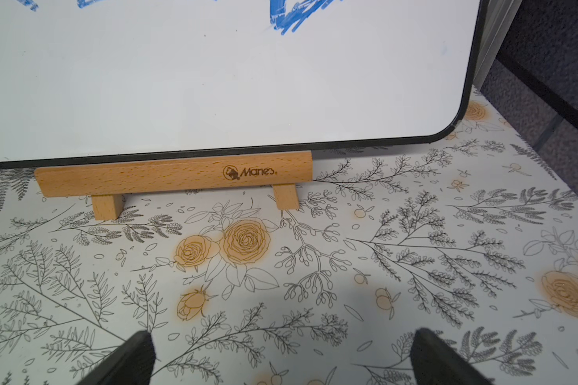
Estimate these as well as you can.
- the flowery cloth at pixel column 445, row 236 lateral side relative to the gripper: right
- the flowery cloth observed depth: 20.0 cm
- end effector to the pale wooden block at pixel column 282, row 192 axial: 13.1 cm
